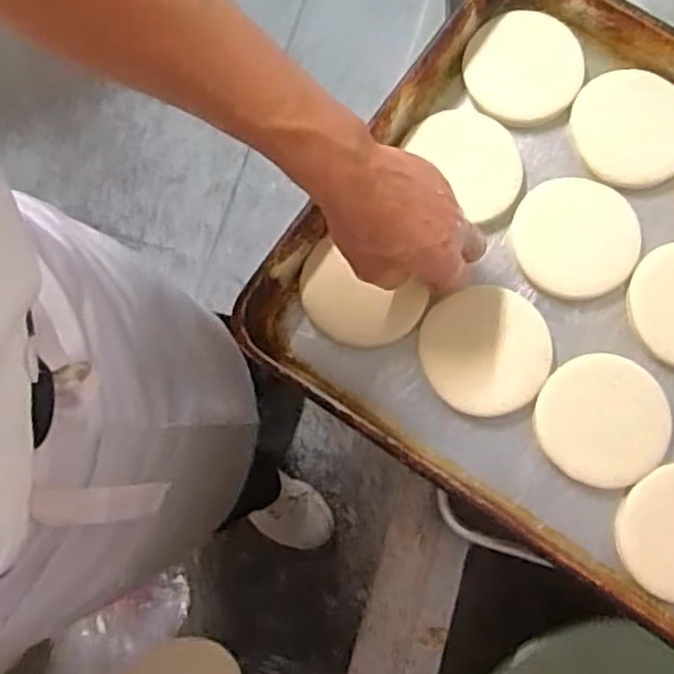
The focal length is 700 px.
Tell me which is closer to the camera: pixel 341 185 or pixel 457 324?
pixel 341 185

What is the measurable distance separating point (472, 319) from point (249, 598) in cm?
99.6

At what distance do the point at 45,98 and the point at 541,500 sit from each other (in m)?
1.446

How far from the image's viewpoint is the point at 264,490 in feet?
4.217

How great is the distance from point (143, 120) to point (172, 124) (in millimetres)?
61

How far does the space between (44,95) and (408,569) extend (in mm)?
1398

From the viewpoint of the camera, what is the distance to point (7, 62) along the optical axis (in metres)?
1.582

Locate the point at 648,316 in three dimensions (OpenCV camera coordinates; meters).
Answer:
(0.251, -0.016, 0.527)

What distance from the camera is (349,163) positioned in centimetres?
41.7

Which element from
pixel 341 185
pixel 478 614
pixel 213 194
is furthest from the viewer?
pixel 213 194

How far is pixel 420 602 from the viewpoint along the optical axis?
22.42 inches

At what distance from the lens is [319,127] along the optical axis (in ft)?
1.320

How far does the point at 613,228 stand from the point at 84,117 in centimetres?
134.5

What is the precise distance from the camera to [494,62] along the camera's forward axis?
0.574 meters

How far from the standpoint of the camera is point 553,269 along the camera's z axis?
21.47 inches

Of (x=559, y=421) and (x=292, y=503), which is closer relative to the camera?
(x=559, y=421)

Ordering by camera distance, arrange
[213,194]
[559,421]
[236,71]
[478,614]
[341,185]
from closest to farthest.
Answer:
[236,71] → [341,185] → [559,421] → [478,614] → [213,194]

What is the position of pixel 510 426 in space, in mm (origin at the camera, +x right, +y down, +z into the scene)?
(137, 69, 530)

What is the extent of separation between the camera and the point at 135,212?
4.864 feet

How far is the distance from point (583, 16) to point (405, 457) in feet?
1.307

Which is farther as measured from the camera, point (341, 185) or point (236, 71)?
point (341, 185)

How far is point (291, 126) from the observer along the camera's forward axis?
39.4cm

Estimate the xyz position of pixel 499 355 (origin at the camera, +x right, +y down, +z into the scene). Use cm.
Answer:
(12.8, 1.4, 52.5)
